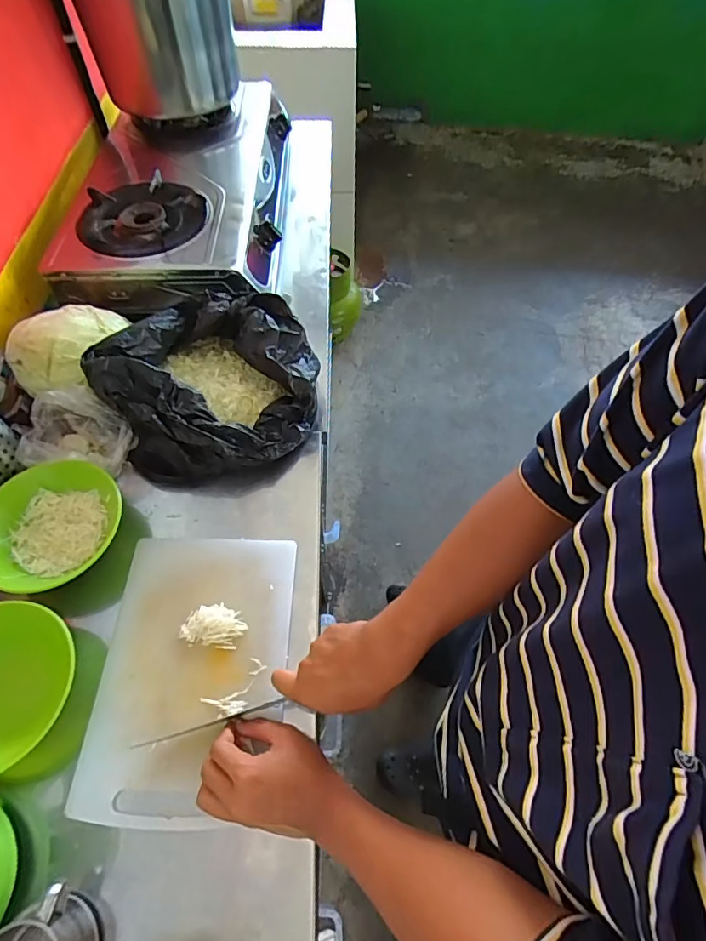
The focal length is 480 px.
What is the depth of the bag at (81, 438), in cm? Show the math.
Edges: (18, 444), (133, 444)
True size ≈ 15.3 cm
Size in the image = 133 − 18 = 115 px
Depth = focal length × true size / size in the image = 480 × 15.3 / 115 = 63.9 cm
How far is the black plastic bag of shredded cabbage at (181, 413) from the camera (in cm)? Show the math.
Edges: (127, 457), (320, 365)
True size ≈ 30.4 cm
Size in the image = √((320 − 127)² + (457 − 365)²) = 214 px
Depth = focal length × true size / size in the image = 480 × 30.4 / 214 = 68.2 cm
